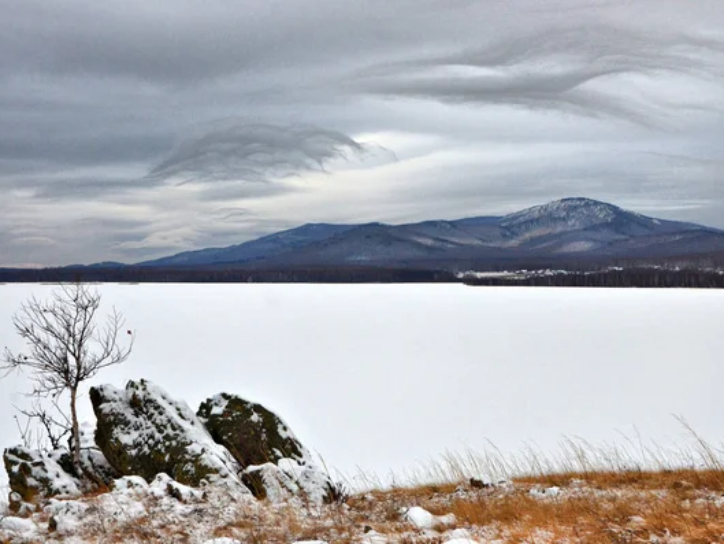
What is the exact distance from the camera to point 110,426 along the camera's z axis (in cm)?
1299

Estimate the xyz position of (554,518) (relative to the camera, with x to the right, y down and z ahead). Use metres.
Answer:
(2.50, 3.20, 8.25)

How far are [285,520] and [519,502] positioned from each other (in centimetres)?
362

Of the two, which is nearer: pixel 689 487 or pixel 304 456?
pixel 689 487

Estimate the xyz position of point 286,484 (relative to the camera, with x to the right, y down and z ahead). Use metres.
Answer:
(-1.35, 3.81, 11.35)

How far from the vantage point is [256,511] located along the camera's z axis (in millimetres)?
9370

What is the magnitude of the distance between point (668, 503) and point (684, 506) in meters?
0.21

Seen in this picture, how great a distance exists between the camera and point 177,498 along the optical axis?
9.67 meters

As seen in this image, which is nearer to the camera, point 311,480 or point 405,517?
point 405,517

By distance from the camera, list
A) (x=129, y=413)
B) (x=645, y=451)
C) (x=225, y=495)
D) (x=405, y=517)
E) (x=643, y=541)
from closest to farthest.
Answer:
(x=643, y=541)
(x=405, y=517)
(x=225, y=495)
(x=129, y=413)
(x=645, y=451)

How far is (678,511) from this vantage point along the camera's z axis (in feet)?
25.9

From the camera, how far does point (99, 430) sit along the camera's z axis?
528 inches

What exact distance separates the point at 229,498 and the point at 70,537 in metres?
2.53

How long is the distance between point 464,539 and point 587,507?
313cm

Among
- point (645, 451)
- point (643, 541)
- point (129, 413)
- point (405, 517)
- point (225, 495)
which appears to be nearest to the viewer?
point (643, 541)

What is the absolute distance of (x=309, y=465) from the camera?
42.3ft

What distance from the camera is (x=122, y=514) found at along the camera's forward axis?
8903 millimetres

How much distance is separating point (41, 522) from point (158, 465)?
3267 mm

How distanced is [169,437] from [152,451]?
40cm

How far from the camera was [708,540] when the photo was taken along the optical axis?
638 centimetres

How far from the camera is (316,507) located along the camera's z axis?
10.1 m

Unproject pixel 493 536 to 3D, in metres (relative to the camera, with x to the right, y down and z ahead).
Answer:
(1.55, 3.11, 7.49)
